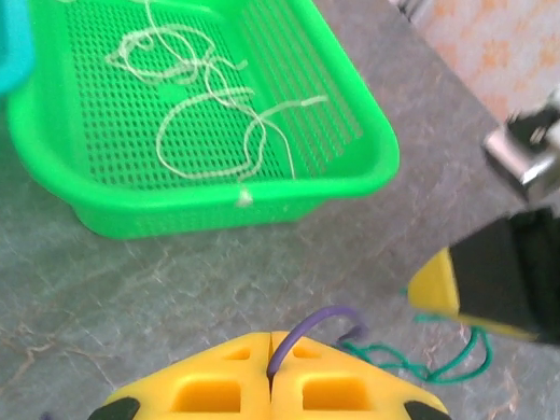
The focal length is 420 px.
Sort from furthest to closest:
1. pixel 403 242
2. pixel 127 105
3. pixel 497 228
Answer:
pixel 403 242, pixel 127 105, pixel 497 228

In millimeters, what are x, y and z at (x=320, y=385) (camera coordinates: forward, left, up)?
(73, -7, -30)

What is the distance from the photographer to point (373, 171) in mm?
305

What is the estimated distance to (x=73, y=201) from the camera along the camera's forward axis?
0.20m

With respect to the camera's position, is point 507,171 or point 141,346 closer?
point 507,171

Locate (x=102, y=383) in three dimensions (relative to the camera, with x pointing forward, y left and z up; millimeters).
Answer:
(247, 104, -102)

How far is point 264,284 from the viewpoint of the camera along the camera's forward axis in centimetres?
32.8

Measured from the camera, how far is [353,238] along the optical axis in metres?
0.39

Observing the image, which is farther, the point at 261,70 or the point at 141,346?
the point at 261,70

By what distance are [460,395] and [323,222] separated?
0.580ft

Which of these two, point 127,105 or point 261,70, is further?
point 261,70

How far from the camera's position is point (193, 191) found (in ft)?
0.76

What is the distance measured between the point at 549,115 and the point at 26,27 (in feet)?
0.97

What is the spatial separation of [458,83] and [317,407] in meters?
0.70

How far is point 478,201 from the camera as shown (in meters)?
0.51

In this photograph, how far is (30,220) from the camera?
0.28 meters

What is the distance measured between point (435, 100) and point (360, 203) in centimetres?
28.0

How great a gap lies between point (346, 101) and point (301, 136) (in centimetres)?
6.0

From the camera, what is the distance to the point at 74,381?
0.24 metres

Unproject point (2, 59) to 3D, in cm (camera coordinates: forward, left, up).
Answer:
(22.8, 15.6, 8.4)

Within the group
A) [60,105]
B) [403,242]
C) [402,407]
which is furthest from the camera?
[403,242]

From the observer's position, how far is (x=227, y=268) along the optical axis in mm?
324

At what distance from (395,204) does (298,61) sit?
0.575 feet
